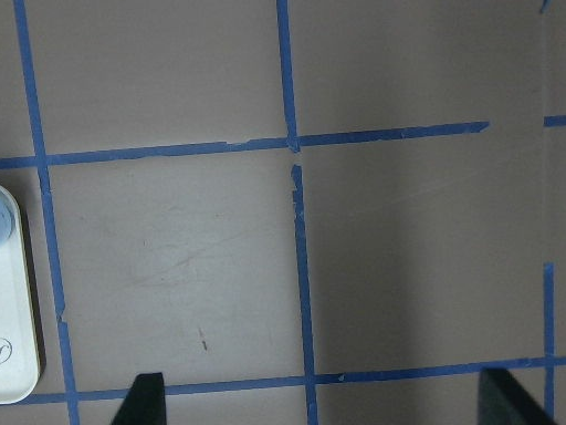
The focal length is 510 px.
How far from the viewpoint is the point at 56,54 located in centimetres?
46.9

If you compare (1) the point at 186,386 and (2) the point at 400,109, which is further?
(1) the point at 186,386

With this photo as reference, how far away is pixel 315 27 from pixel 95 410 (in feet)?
1.428

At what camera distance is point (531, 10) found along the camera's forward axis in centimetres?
46.7

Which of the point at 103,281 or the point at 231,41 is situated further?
the point at 103,281

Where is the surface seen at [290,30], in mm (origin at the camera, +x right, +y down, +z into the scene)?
(7, -168, 468)

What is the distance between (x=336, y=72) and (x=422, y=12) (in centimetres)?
9.5

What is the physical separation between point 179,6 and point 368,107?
0.198m

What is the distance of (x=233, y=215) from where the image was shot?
495 millimetres

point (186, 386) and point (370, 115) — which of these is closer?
point (370, 115)

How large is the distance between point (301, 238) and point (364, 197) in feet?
0.238

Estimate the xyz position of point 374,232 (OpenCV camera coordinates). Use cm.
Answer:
(8.9, 2.0, 49.9)

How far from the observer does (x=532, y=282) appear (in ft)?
1.670

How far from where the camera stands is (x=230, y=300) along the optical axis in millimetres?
509

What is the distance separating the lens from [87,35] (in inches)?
18.35

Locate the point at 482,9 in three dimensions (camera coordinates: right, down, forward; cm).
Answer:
(18.3, -18.7, 46.7)

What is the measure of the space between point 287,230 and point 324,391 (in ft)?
0.556

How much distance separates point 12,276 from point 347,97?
1.202ft

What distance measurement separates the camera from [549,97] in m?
0.480

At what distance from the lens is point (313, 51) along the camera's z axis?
18.54 inches

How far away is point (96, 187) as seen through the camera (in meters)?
0.489
